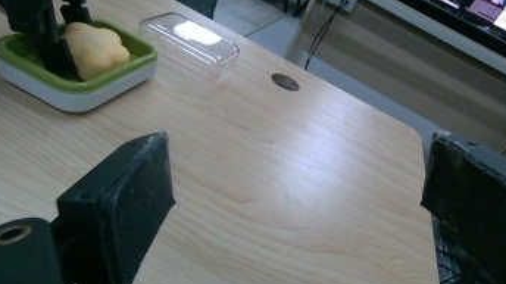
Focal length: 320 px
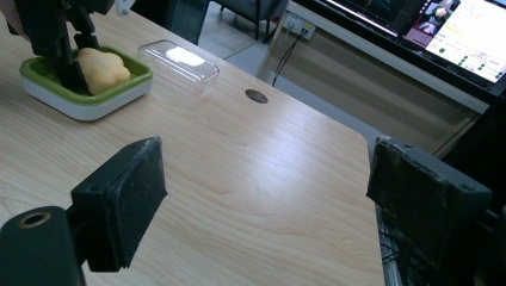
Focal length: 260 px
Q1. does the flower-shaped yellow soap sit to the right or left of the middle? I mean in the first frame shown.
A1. left

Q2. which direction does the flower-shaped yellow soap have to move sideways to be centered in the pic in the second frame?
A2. right

